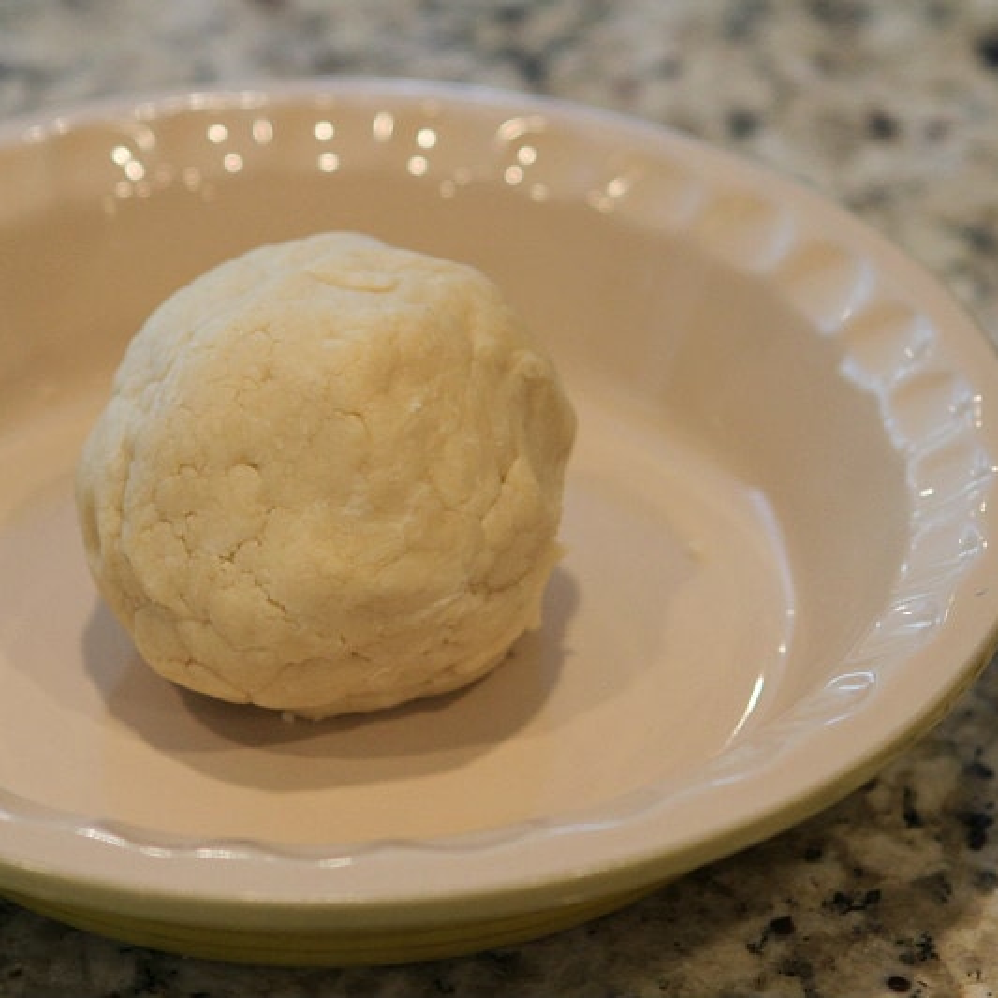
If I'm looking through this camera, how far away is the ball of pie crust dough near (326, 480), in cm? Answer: 42.0
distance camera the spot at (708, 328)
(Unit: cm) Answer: 52.0
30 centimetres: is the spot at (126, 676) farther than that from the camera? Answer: Yes
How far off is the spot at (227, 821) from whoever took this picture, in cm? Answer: 42.9
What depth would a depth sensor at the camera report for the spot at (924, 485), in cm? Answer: 44.9
